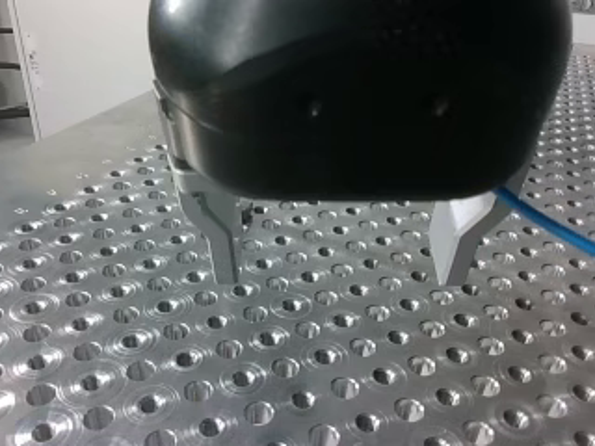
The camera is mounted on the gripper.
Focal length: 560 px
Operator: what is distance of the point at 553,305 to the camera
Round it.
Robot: approximately 9 inches
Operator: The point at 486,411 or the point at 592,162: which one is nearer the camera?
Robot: the point at 486,411
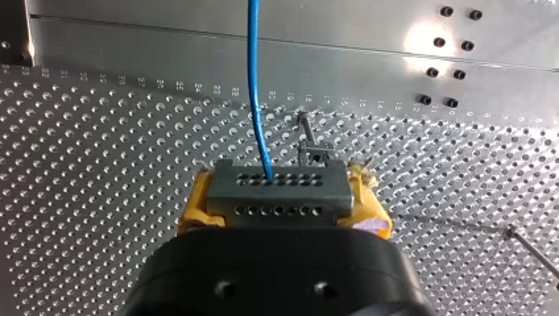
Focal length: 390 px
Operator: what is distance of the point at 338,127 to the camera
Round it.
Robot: approximately 17 inches
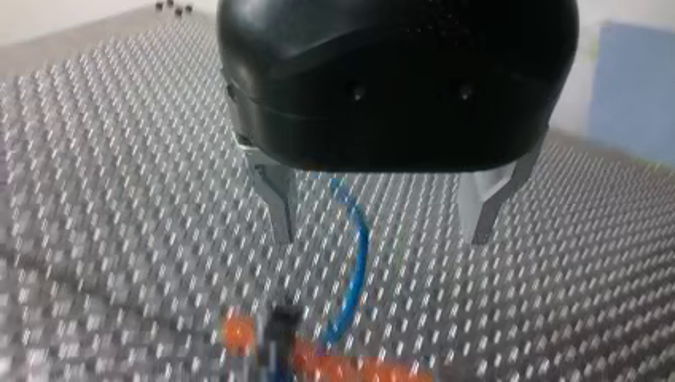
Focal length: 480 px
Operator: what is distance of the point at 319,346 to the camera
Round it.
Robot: approximately 11 inches
